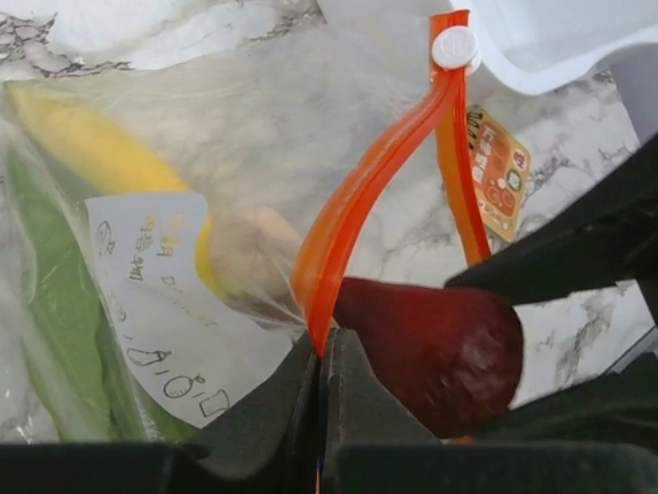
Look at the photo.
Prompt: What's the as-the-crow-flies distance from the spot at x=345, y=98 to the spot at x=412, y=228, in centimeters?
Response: 11.7

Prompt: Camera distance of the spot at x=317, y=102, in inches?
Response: 17.1

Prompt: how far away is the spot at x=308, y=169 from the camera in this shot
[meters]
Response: 0.416

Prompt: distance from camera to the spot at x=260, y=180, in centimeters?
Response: 41.3

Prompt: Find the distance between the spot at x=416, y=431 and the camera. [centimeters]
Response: 8.0

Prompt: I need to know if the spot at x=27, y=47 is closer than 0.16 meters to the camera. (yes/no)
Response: no

